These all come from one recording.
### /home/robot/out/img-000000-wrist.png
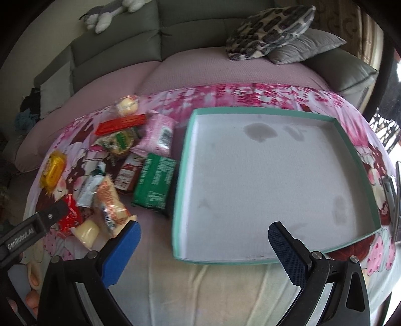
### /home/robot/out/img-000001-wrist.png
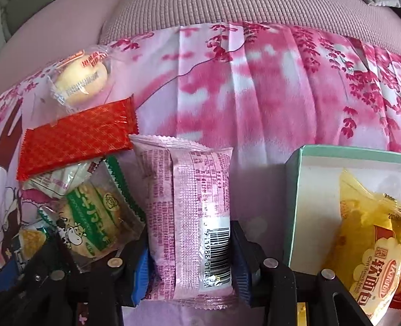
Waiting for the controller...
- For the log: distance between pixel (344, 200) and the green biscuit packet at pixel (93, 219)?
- As the crow flies, pixel (344, 200) to the green biscuit packet at pixel (93, 219) is 15.9 cm.
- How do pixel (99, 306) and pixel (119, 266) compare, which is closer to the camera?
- Depth-wise, of pixel (99, 306) and pixel (119, 266), the nearer is pixel (99, 306).
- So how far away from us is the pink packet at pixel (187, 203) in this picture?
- The z-distance from the camera to the pink packet at pixel (187, 203) is 9.2 cm.
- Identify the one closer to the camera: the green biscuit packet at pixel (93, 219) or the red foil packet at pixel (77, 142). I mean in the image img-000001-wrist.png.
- Of the two, the green biscuit packet at pixel (93, 219) and the red foil packet at pixel (77, 142), the one nearest the camera is the green biscuit packet.
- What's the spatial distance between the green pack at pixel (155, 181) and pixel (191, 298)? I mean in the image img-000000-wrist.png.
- The distance separating the green pack at pixel (155, 181) and pixel (191, 298) is roughly 14.6 cm.
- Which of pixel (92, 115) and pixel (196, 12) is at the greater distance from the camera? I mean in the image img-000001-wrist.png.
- Of pixel (92, 115) and pixel (196, 12), the one farther from the camera is pixel (196, 12).
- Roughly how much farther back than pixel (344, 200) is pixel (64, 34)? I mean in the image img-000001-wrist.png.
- Measured from the camera, pixel (64, 34) sits behind pixel (344, 200) by 17.2 cm.
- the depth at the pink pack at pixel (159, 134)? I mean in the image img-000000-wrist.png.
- The camera's distance to the pink pack at pixel (159, 134) comes out to 21.9 cm.
